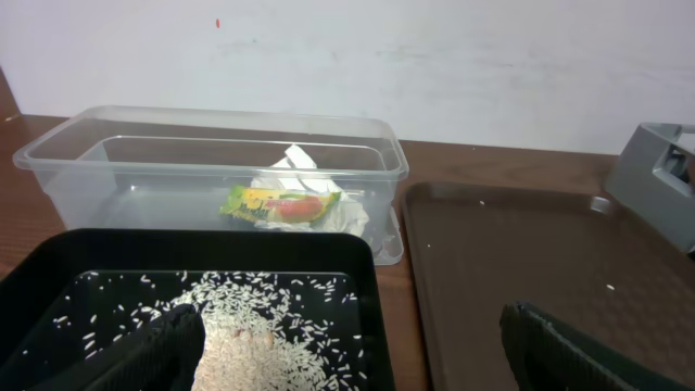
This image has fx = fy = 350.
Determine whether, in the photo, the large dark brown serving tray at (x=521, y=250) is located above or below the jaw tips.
In the photo, the large dark brown serving tray at (x=521, y=250) is above the jaw tips.
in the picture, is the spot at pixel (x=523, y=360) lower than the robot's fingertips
Yes.
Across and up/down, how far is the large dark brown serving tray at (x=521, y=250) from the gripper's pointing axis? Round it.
Go 19 cm right and 15 cm down.
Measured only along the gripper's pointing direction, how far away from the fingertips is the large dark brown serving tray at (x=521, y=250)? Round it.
I'd say 25 cm.
